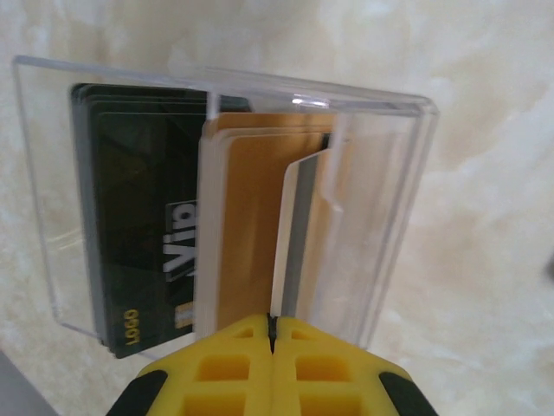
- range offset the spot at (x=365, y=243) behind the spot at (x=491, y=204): 2.3cm
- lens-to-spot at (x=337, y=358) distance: 7.1cm
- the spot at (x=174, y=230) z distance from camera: 11.3cm
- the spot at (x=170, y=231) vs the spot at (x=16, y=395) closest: the spot at (x=170, y=231)
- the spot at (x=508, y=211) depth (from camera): 10.8cm
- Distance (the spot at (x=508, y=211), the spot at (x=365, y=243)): 4.8cm
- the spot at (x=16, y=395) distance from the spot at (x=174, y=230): 47.2cm
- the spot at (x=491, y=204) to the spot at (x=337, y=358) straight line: 7.7cm
